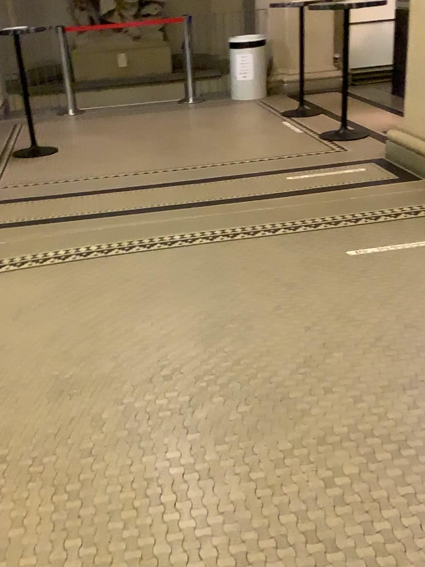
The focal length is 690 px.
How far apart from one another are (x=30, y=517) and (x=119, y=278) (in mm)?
1773

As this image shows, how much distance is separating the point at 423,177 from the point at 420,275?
171 cm

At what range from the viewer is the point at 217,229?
4.17 m

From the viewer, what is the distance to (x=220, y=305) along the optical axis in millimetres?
3227

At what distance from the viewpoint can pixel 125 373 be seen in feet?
8.83

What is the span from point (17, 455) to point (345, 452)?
1.04 m

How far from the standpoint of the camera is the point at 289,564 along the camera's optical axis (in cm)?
177

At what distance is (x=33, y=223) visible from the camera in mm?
4497

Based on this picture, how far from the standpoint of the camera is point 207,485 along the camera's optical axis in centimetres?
206

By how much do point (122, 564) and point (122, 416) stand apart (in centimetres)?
69

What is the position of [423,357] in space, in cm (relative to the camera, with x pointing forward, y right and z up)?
(267, 80, -28)

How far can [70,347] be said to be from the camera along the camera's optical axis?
2916 mm

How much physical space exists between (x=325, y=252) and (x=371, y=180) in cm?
141

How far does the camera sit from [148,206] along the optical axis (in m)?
4.70

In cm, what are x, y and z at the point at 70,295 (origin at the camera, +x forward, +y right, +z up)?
(343, -71, -6)

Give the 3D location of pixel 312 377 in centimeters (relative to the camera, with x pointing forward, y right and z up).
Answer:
(260, 37, -35)

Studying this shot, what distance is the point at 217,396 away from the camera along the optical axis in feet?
8.23
